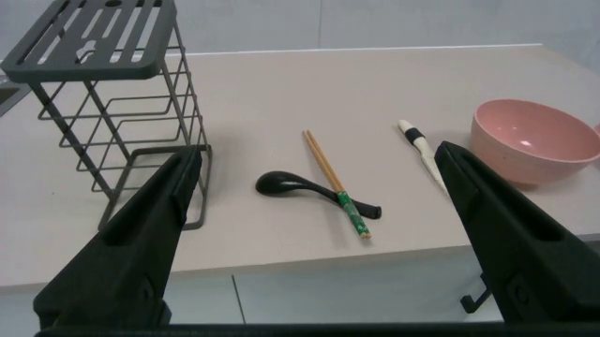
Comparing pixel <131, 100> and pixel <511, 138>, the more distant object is pixel <131, 100>.
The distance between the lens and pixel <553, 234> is 8 cm.
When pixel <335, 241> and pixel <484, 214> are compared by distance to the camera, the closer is pixel <484, 214>.
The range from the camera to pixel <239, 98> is 60 cm.
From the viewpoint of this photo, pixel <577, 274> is 7 cm away.
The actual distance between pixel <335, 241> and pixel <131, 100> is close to 48 cm.
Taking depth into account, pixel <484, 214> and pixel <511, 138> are 47 cm apart.
